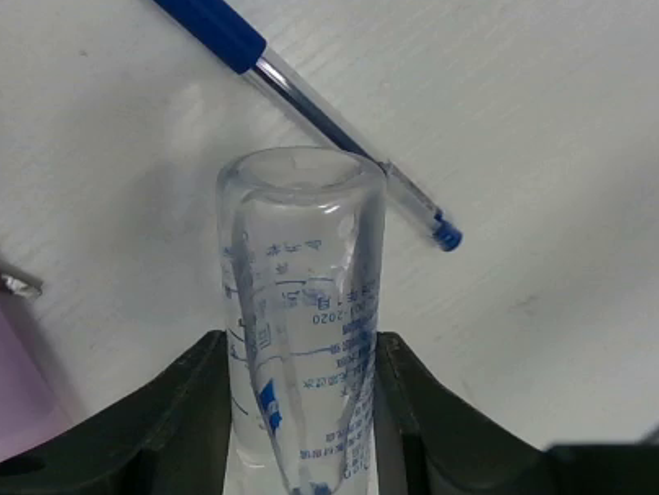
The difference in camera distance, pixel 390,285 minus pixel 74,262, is 3.8 cm.
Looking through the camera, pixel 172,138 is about 15.6 cm away.
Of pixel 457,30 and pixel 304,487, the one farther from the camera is pixel 457,30.
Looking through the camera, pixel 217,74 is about 15.4 cm away.
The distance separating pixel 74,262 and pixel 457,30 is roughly 11.6 cm.
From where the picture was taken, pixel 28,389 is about 15.5 cm away.
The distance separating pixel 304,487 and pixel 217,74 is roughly 9.7 cm.
